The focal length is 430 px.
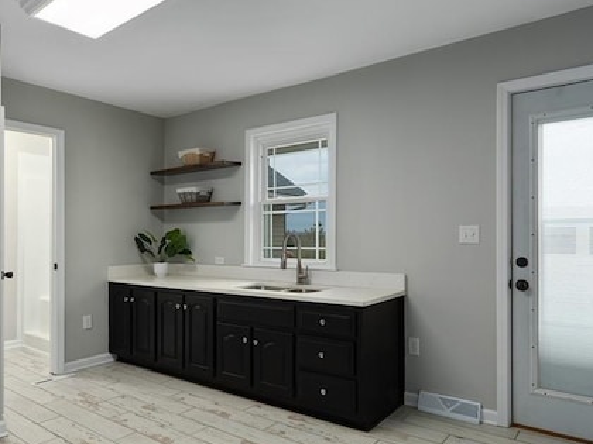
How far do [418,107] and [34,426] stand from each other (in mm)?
3371

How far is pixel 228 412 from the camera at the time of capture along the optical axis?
3.00 m

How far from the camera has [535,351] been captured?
2.68 metres

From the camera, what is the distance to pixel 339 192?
11.5ft

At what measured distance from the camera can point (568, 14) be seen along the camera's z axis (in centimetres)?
260

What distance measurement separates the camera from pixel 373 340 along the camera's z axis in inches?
110

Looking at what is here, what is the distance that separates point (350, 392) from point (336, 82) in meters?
2.36

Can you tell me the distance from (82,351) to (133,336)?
0.49 metres

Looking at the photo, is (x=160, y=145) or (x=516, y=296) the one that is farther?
(x=160, y=145)

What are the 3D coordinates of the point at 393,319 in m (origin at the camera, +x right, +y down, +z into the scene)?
(0.68, 0.68, 3.03)

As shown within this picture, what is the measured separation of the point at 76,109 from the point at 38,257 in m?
1.80

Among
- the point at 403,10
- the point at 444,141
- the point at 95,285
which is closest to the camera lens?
the point at 403,10

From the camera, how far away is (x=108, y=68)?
342 centimetres

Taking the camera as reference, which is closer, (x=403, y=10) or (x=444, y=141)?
(x=403, y=10)

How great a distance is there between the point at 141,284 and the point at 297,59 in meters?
2.38

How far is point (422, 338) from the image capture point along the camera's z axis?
3.08m

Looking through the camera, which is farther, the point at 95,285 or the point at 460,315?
the point at 95,285

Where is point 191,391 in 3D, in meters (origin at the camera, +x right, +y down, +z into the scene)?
(-0.84, 1.35, 3.43)

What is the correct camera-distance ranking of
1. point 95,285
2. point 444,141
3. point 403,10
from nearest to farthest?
1. point 403,10
2. point 444,141
3. point 95,285

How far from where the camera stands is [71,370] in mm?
3910

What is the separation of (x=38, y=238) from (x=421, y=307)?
4103 millimetres

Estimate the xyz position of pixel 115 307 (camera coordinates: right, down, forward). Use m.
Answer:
(-1.77, 0.85, 4.22)

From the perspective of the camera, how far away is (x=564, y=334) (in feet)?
8.57
